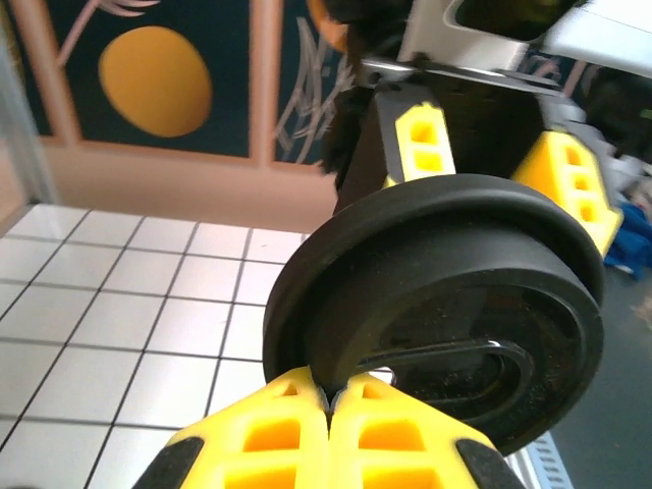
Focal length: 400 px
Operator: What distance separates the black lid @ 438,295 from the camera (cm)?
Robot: 7.6 cm
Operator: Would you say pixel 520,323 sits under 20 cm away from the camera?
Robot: yes
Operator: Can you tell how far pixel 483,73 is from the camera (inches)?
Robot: 6.7 in
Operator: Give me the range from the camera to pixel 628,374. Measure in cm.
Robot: 59.8 cm
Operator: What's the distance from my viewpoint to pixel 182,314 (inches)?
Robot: 23.1 in
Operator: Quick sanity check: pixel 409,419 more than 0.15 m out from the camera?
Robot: no
